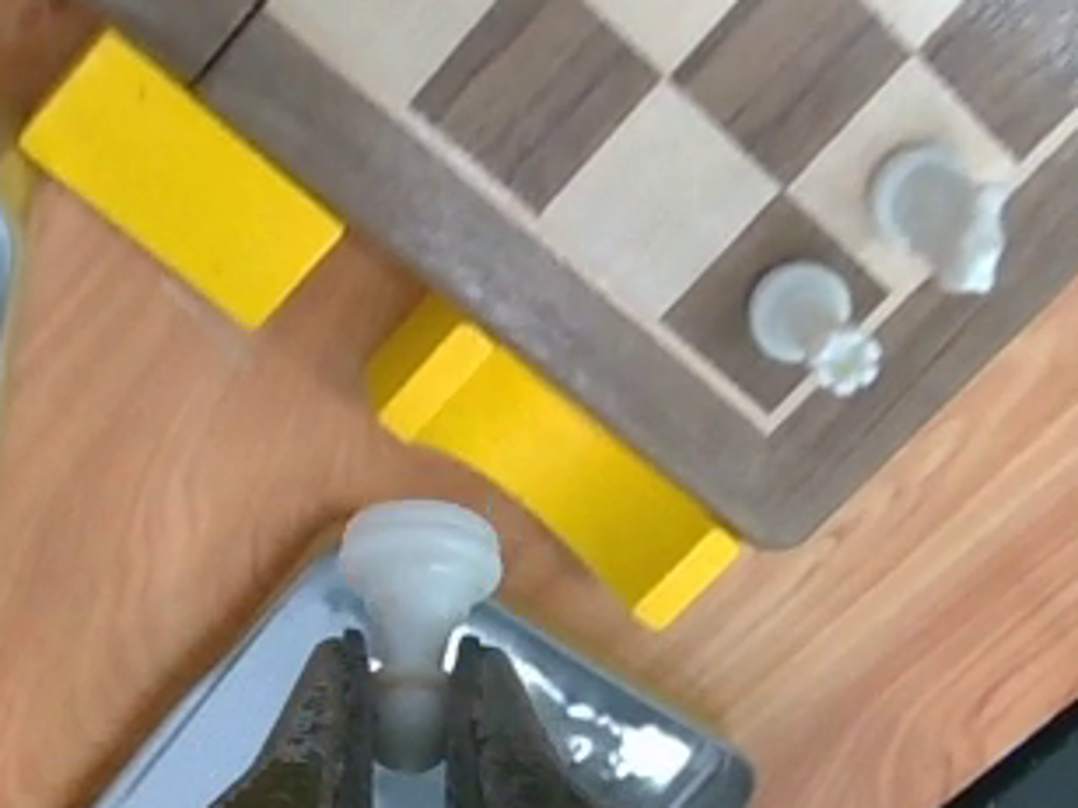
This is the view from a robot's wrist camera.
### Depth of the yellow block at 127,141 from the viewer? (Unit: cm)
24.3 centimeters

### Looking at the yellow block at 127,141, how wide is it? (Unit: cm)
2.4 centimeters

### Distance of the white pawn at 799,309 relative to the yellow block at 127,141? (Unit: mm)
118 millimeters

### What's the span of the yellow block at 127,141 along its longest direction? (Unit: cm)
4.9 centimeters

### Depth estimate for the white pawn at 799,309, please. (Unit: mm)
264 millimeters

